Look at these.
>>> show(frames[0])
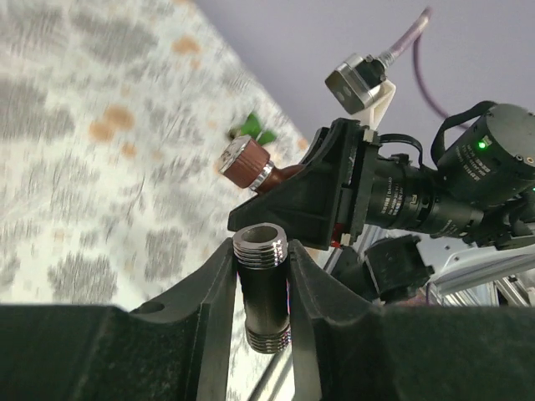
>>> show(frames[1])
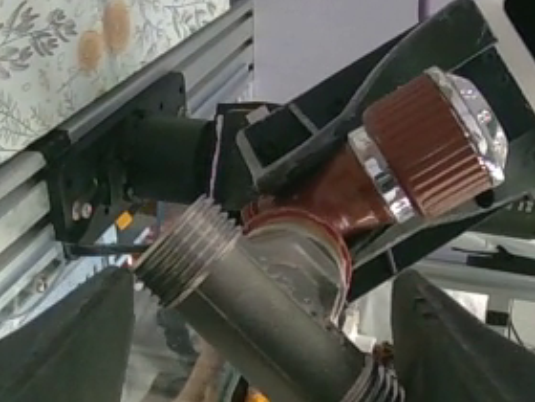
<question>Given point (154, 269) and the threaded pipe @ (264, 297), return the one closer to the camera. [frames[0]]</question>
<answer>The threaded pipe @ (264, 297)</answer>
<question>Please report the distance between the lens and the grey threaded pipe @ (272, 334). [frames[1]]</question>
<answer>0.130 m</answer>
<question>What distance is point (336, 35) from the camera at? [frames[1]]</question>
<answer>0.793 m</answer>
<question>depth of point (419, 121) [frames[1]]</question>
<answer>0.201 m</answer>
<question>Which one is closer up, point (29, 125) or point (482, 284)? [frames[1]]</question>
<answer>Point (29, 125)</answer>
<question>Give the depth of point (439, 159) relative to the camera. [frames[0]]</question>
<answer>0.268 m</answer>
